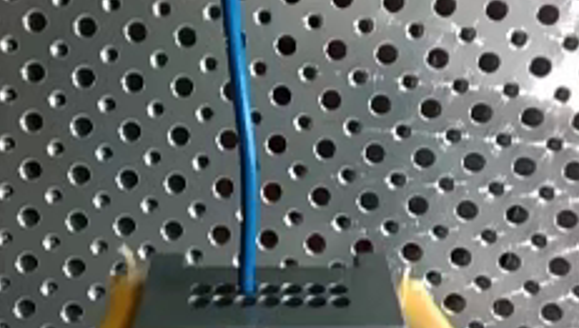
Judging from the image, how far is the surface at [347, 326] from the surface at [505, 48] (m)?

0.22 m.

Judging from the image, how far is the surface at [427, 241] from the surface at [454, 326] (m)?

0.04 m.

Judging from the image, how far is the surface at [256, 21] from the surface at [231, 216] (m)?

0.08 m.

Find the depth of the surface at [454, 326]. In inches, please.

13 in.

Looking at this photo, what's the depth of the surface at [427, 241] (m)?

0.31 m.

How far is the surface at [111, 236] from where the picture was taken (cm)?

31 cm.

